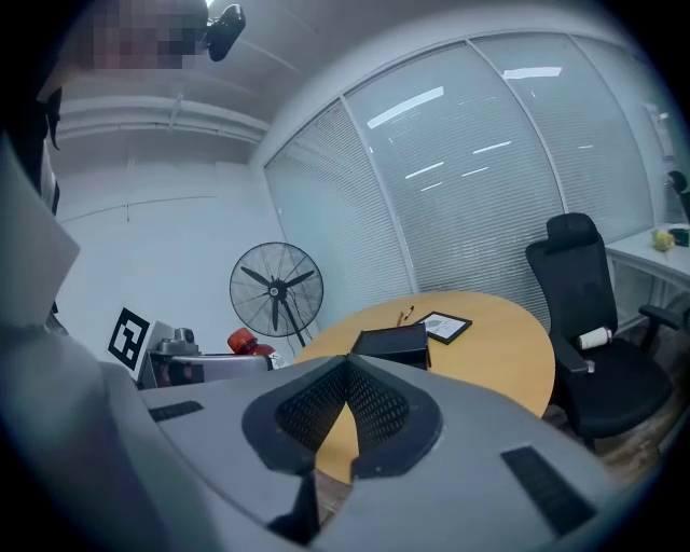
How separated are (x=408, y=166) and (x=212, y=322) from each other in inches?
72.43

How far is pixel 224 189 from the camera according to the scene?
1.327m

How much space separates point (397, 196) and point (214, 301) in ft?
5.284

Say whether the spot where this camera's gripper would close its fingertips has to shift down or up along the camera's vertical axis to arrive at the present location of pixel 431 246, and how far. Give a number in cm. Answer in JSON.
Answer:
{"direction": "up", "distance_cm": 23.7}

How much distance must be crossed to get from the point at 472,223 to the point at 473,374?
2.771 ft

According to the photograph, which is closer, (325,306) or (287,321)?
(287,321)

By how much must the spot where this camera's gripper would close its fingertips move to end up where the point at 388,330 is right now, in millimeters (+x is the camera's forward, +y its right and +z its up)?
(466, 160, -149)

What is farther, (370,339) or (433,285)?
(433,285)

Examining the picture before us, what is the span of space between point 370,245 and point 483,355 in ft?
3.098

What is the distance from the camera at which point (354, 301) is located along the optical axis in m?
1.356

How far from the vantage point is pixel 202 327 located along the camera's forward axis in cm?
101.7

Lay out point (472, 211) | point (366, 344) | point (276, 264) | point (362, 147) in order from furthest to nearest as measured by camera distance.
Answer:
point (276, 264), point (362, 147), point (472, 211), point (366, 344)

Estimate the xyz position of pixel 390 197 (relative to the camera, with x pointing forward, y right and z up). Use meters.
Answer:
(1.004, 0.290, 0.514)

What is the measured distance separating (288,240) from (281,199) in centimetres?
42.1

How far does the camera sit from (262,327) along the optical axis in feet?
3.904

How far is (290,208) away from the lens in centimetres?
146.0

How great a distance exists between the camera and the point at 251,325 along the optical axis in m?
1.162

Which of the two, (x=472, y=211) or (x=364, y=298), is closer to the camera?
(x=472, y=211)

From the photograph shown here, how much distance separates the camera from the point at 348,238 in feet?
4.052

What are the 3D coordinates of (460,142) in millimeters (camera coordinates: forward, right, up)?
(687, 672, 783)

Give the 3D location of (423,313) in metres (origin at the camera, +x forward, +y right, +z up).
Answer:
(0.735, 0.366, -0.182)

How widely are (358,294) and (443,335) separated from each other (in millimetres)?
852

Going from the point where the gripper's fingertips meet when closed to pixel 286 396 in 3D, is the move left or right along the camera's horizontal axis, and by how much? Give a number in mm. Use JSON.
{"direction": "left", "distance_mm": 17}

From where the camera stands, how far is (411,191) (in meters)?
0.929

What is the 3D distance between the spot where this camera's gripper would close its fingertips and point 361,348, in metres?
0.456

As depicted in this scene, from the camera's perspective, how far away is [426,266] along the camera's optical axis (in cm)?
100.9

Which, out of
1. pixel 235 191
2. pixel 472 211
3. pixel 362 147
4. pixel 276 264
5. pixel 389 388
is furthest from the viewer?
pixel 235 191
